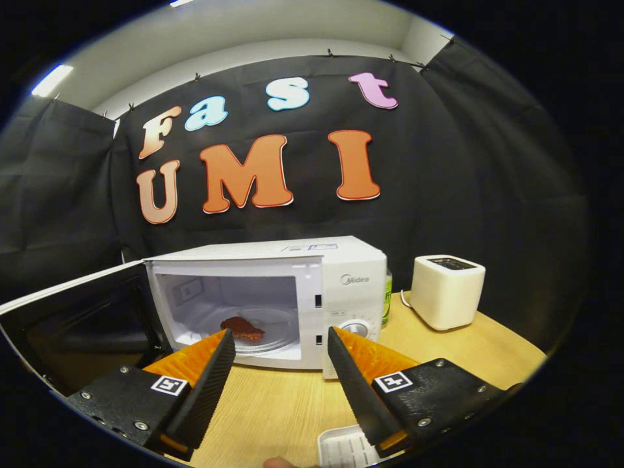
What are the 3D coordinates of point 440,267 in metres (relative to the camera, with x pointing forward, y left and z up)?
(0.400, -0.295, -0.081)

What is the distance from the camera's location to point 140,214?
0.732m

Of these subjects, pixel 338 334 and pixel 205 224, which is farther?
pixel 205 224

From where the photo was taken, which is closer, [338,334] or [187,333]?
[338,334]

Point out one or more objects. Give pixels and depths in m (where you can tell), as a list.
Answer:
- glass turntable (279,324)
- white toaster (447,290): 0.356 m
- white tray (344,447)
- white microwave (344,273): 0.249 m
- green bottle (387,294)

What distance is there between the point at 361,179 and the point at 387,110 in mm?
396

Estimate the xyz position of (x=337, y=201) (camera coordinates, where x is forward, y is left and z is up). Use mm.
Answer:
(708, -91, 125)

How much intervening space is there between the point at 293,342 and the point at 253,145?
727 millimetres

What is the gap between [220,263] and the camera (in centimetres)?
28.7

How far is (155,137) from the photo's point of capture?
0.703 meters

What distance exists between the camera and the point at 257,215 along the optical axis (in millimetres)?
716

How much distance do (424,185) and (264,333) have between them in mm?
760

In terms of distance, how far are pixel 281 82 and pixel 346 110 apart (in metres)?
0.329

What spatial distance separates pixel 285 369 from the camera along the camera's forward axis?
1.046ft

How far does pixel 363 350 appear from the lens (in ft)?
0.365

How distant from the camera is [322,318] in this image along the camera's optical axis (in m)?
0.275

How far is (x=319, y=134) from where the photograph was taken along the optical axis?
688 mm

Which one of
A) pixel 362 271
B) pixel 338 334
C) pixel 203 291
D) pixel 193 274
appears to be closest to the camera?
pixel 338 334
